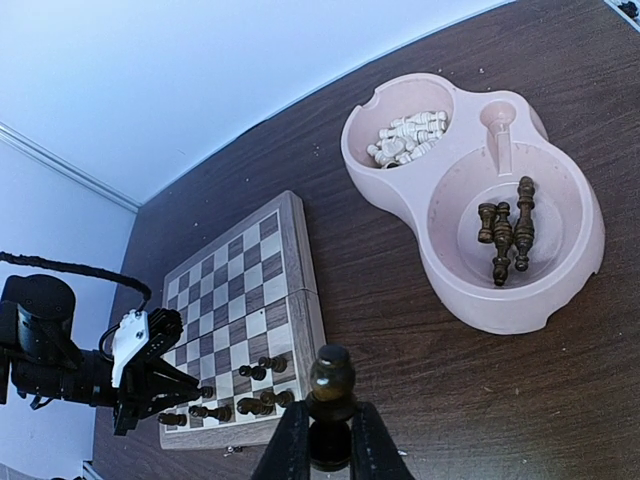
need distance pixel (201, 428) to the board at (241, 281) About 7.5 inches
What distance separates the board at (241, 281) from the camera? About 15.9 inches
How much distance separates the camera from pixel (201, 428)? About 13.6 inches
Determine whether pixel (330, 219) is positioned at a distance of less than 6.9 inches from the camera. No
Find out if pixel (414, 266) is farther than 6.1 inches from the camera Yes
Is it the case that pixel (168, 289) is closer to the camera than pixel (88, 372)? No
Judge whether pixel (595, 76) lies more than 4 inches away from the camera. Yes
